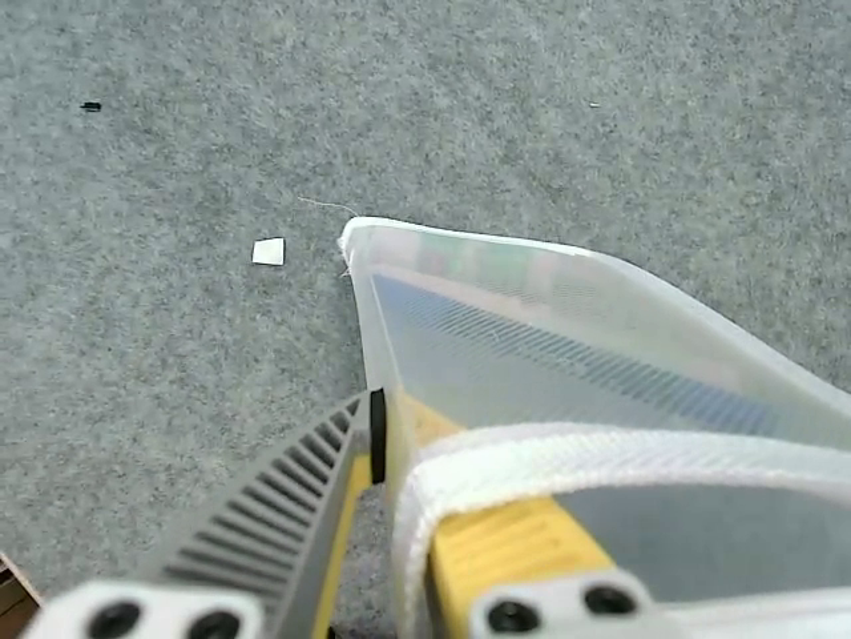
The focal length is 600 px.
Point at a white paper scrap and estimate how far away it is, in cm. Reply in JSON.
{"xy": [267, 249], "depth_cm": 28.7}
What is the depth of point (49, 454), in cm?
27.0
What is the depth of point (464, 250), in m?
0.287
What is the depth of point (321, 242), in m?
0.291
